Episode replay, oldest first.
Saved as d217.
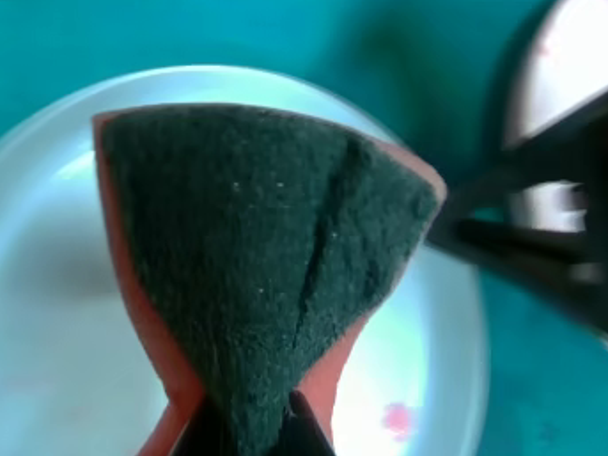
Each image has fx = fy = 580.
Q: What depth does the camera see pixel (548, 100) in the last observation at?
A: 9.8 in
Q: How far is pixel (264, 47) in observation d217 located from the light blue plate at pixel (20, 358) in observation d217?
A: 5.3 in
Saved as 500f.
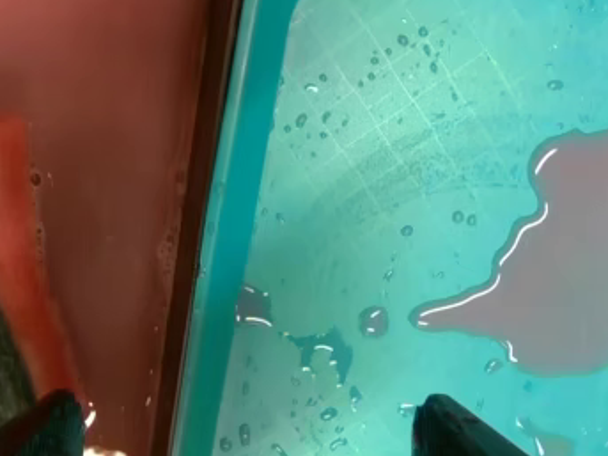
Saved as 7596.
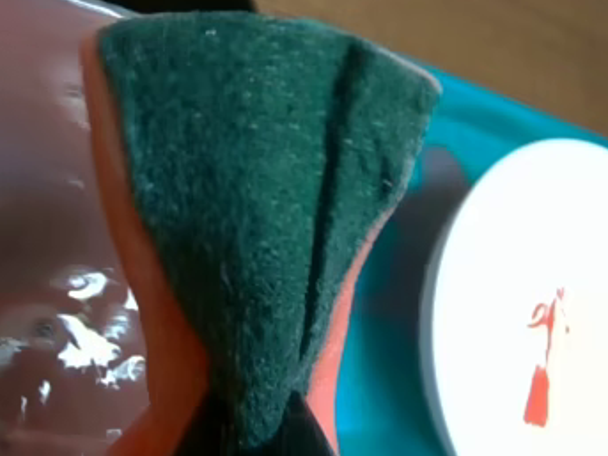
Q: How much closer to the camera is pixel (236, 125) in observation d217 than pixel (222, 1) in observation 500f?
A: 2.8 in
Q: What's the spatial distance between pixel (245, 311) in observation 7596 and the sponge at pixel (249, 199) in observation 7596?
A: 0.6 in
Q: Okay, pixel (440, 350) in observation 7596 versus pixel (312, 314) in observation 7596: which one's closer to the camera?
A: pixel (312, 314) in observation 7596
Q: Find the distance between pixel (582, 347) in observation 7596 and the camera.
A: 12.1 in
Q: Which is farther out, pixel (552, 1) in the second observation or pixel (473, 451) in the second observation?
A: pixel (552, 1) in the second observation
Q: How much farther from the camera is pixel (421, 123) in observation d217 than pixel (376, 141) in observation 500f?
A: 2.4 in
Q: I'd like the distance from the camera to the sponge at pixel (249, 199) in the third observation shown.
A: 3.2 in
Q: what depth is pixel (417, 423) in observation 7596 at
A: 10.6 in
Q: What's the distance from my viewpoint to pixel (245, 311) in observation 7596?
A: 3.1 in
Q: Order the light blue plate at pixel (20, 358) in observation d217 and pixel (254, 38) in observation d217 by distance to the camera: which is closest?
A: the light blue plate at pixel (20, 358) in observation d217
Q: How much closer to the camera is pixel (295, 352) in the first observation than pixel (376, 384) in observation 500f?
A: 4.1 in
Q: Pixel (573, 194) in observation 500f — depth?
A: 7.2 in
